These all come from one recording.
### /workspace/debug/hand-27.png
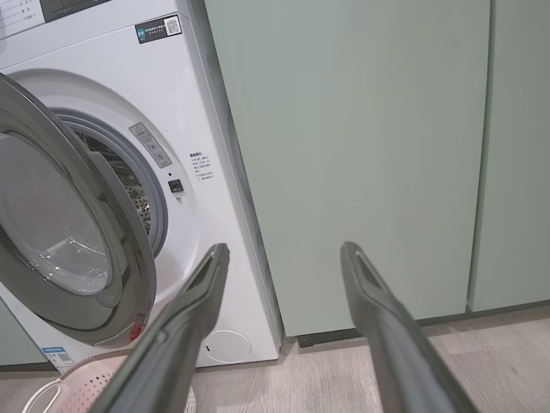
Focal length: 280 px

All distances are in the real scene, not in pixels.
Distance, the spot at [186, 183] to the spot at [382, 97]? 37.5 centimetres
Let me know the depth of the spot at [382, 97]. 46.8 centimetres
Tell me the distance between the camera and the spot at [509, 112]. 46.5 centimetres
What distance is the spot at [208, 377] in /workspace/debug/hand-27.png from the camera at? 69.9 centimetres
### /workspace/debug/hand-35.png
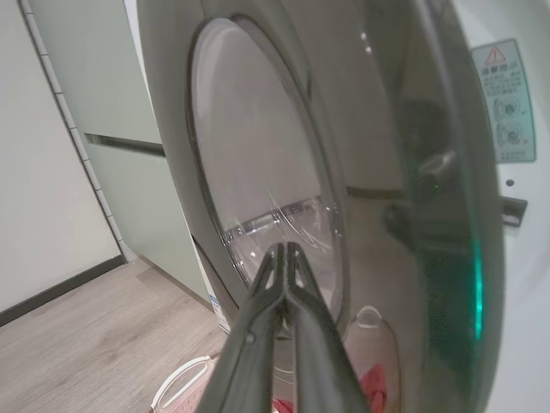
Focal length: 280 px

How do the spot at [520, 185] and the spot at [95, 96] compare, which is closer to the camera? the spot at [520, 185]
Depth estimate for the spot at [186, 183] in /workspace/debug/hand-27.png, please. 53.7 centimetres
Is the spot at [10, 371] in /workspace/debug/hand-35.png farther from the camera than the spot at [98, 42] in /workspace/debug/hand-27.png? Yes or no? yes
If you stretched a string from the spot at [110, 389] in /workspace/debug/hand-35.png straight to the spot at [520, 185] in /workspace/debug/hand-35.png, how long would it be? 85.9 centimetres
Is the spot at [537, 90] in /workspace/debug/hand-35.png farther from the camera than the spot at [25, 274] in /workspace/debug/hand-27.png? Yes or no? no
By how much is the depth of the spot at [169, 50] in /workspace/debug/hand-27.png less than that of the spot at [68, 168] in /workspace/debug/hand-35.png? 52.9 centimetres
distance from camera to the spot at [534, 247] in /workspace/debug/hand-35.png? 20.9 centimetres
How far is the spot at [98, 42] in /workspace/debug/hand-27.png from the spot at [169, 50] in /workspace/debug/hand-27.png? 11.3 centimetres
